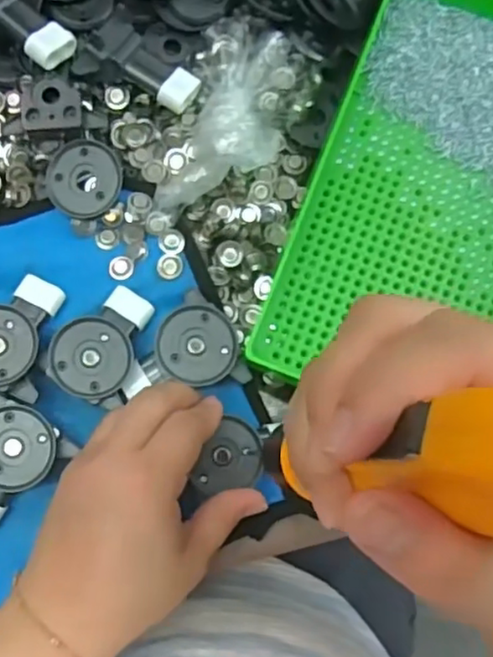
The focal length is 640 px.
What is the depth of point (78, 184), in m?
0.35
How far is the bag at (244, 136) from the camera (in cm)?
35.7
